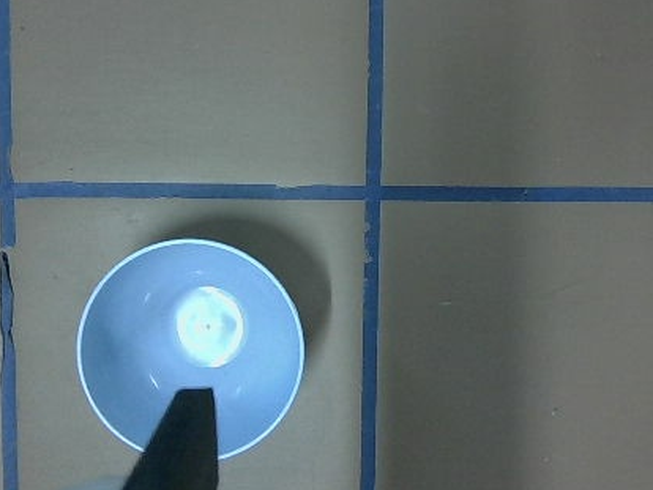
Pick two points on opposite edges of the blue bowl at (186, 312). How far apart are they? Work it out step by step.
Actual size ~ 13.9 cm
Edges: (77, 335), (303, 357)
Size in pixels = sqrt((303 - 77)**2 + (357 - 335)**2) = 227 px
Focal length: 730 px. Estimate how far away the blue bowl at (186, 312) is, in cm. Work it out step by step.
Distance from the camera = focal length * actual size / size in pixels = 730 * 13.9 / 227 = 44.7 cm
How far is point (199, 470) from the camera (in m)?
0.135
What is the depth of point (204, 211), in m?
0.490
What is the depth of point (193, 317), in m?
0.489
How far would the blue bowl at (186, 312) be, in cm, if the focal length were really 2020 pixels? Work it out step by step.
Distance from the camera = focal length * actual size / size in pixels = 2020 * 13.9 / 227 = 123.7 cm
